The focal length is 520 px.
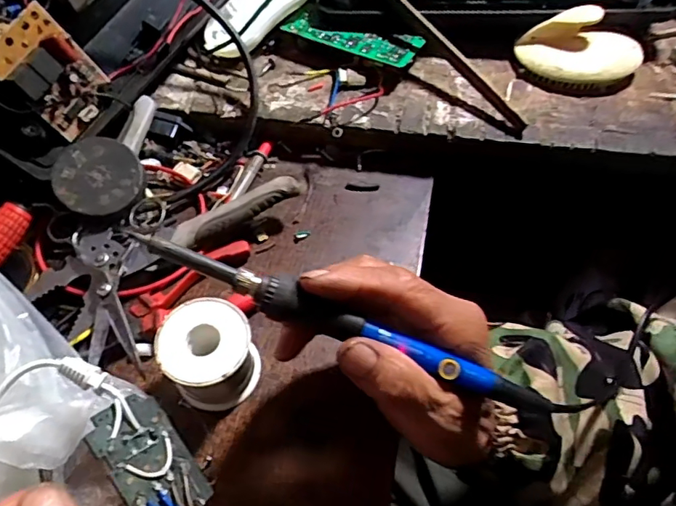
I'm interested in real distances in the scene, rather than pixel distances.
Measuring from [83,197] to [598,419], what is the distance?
352mm

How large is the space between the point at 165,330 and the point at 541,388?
21.3 cm

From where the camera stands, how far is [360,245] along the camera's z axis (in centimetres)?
37.7

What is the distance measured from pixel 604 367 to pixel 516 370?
9.5 cm

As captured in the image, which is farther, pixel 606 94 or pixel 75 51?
pixel 606 94

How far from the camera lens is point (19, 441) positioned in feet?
0.752

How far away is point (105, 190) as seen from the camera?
13.53 inches

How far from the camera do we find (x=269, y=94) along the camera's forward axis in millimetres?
417

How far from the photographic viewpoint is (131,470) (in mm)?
225

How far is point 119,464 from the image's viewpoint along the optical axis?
222 millimetres

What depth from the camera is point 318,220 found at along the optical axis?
0.389 m

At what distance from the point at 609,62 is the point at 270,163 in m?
0.275

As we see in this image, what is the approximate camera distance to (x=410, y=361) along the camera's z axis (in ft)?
0.779

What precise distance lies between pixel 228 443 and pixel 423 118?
0.271m

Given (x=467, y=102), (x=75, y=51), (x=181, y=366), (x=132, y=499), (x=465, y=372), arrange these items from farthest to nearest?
(x=467, y=102) → (x=75, y=51) → (x=181, y=366) → (x=465, y=372) → (x=132, y=499)

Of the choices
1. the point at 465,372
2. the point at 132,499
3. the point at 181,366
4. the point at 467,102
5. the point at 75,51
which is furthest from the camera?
the point at 467,102

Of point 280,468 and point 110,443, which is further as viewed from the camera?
point 280,468

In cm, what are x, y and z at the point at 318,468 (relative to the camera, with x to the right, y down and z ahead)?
(-1.1, 12.3, 29.2)

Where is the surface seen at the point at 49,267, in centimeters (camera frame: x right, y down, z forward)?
(-19.3, 1.0, 34.0)

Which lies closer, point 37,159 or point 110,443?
point 110,443

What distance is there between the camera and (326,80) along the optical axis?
0.421 metres

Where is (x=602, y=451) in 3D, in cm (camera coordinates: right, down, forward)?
(16.1, 12.1, 31.5)
